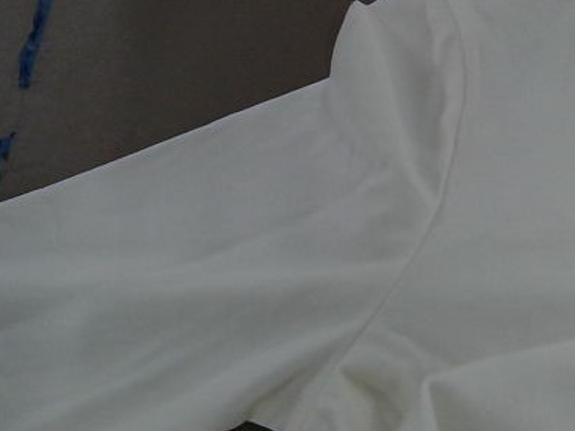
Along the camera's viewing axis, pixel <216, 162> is 12.7 inches out.
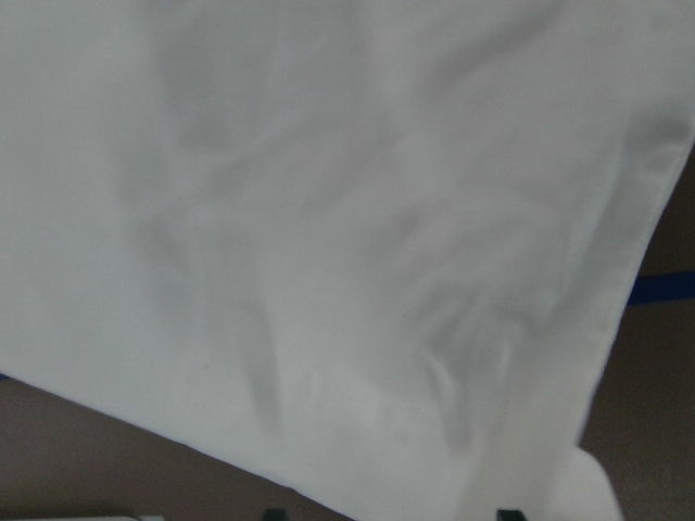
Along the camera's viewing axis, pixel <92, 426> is 9.4 inches out.
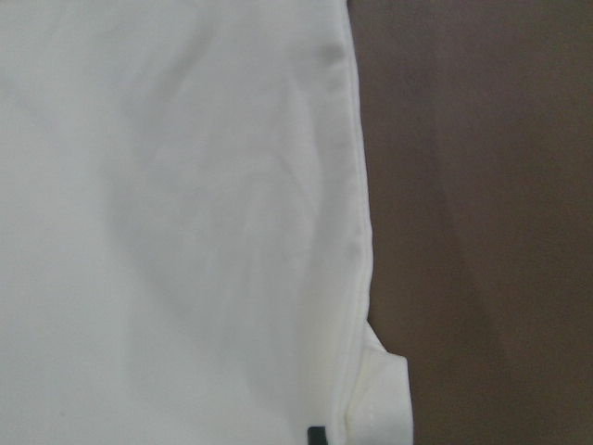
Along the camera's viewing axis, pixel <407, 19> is 7.0 inches out.
